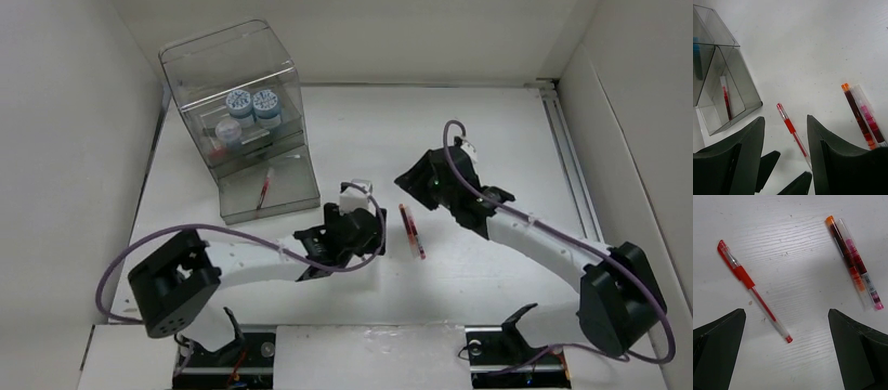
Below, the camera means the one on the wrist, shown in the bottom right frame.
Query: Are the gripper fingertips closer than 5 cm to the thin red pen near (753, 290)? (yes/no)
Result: No.
